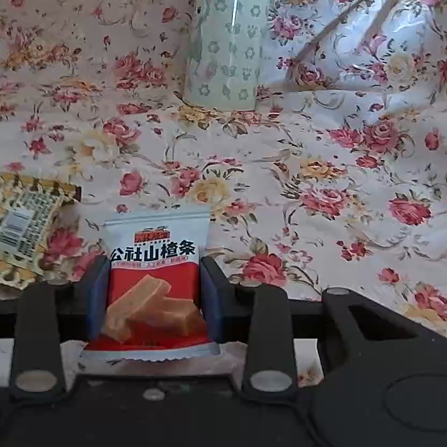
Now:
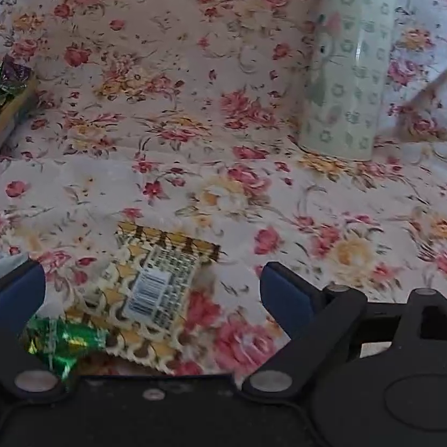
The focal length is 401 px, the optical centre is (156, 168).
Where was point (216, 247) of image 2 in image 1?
[78, 189]
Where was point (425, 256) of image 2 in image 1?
[289, 194]
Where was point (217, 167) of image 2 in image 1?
[95, 122]
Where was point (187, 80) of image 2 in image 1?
[84, 47]
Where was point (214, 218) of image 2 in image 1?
[85, 166]
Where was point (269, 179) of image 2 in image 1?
[139, 130]
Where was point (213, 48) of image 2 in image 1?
[107, 16]
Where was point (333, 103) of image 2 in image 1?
[209, 59]
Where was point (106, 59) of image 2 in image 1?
[11, 34]
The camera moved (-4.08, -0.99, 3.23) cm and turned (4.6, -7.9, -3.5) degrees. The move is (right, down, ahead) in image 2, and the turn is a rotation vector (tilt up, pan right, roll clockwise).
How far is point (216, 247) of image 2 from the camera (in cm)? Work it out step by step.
Match in image 1: (78, 189)
Lens distortion: small
Without the rotation = (78, 189) rotated by (-4.6, 7.9, 3.5) degrees = (132, 218)
Disparity in x = 132 - 216 = -84 px
Pixels from centre = 132 - 156 = -24 px
Depth = (focal length * move right - pixels from centre * move ahead) / disparity = (401 * (-4.08) - (-24) * 3.23) / (-84) = (-1636.08 - (-77.52)) / (-84) = -1558.56 / (-84) = 18.6 cm
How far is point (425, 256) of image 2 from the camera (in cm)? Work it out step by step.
Match in image 1: (289, 194)
Lens distortion: too large to triangulate
Depth by eye ~ 17.9 cm
